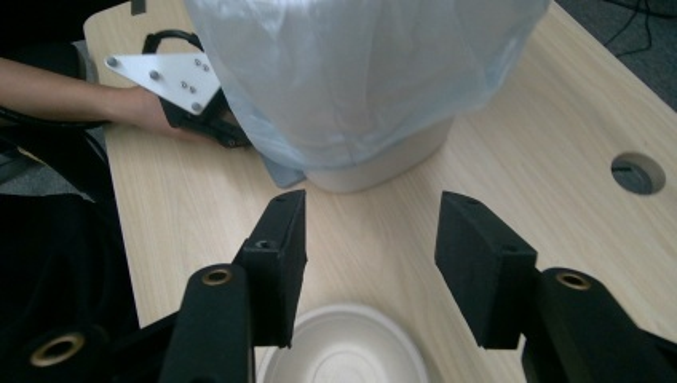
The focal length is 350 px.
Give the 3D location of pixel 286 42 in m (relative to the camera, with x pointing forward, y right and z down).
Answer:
(0.155, -0.023, -0.067)

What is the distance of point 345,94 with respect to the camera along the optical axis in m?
0.189

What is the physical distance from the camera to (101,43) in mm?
493

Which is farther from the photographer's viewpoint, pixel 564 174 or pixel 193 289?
pixel 564 174

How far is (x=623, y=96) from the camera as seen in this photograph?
1.273 ft

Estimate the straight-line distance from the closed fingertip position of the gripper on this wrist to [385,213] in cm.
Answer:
25.0

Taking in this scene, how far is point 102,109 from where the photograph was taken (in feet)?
1.172

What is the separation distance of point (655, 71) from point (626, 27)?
211 millimetres

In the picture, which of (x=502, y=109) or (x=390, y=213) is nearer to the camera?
(x=390, y=213)

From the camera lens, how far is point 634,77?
397 mm

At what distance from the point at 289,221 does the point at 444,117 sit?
0.613 feet

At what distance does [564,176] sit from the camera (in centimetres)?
35.7

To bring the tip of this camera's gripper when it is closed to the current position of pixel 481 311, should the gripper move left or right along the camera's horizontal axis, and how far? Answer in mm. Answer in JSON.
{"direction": "right", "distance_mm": 23}

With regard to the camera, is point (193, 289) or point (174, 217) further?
point (174, 217)

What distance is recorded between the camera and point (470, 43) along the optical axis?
197mm

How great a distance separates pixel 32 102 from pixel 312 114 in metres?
0.340

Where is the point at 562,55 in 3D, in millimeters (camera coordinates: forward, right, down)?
(418, 273, -166)

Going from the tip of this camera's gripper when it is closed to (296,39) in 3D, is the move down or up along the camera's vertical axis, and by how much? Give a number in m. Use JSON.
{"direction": "up", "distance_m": 0.075}

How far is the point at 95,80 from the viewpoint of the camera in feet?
1.531

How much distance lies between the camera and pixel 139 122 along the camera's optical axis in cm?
35.9

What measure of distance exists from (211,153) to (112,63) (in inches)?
6.56

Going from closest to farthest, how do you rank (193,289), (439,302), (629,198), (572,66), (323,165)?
(193,289) < (323,165) < (439,302) < (629,198) < (572,66)

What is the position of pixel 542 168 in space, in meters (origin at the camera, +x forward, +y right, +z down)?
(0.363, 0.214, -0.024)

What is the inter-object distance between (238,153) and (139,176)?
118 millimetres

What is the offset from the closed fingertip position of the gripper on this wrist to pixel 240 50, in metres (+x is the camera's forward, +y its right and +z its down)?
(0.056, -0.056, -0.075)

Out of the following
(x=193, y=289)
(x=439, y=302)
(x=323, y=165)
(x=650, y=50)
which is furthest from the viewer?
(x=650, y=50)

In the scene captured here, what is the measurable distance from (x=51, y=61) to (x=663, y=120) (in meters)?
0.719
